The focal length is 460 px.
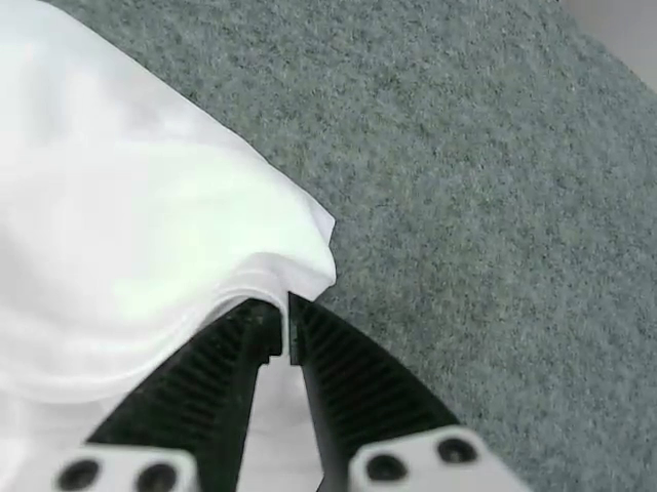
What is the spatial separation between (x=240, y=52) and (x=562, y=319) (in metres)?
0.218

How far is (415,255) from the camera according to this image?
0.231 metres

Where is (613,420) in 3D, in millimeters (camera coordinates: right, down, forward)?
(158, 98, 253)

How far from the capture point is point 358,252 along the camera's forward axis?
0.220 meters

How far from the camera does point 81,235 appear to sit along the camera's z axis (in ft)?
0.537

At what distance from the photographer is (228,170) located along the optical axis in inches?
7.22

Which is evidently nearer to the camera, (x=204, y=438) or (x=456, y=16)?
(x=204, y=438)

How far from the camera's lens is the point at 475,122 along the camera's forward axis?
0.266 m

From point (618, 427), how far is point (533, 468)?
0.211ft

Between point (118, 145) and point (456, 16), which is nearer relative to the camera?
point (118, 145)

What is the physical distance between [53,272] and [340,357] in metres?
0.108

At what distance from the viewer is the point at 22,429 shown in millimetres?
147

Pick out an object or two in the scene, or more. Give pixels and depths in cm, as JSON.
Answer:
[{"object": "white shirt", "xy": [132, 237], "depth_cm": 16.9}]

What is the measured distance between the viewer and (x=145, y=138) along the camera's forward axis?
17.8 cm

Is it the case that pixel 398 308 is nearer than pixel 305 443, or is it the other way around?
pixel 305 443

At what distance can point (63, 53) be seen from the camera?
0.174 m

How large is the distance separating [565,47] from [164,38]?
25.3cm

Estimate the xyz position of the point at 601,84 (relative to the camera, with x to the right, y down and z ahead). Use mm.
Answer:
(188, -105, 314)
